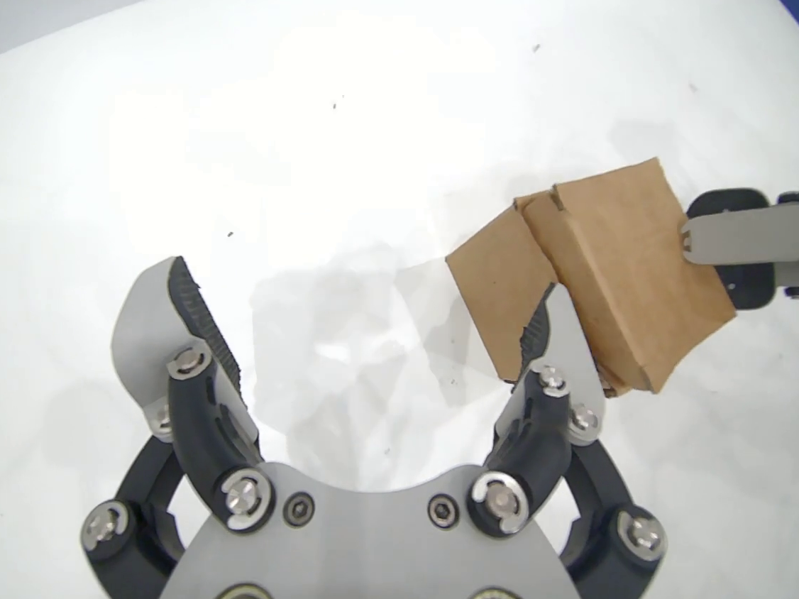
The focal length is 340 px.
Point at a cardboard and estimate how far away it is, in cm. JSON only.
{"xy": [604, 235], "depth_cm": 13.1}
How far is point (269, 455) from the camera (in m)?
0.171
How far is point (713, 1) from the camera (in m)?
0.326
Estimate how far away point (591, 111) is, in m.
0.259
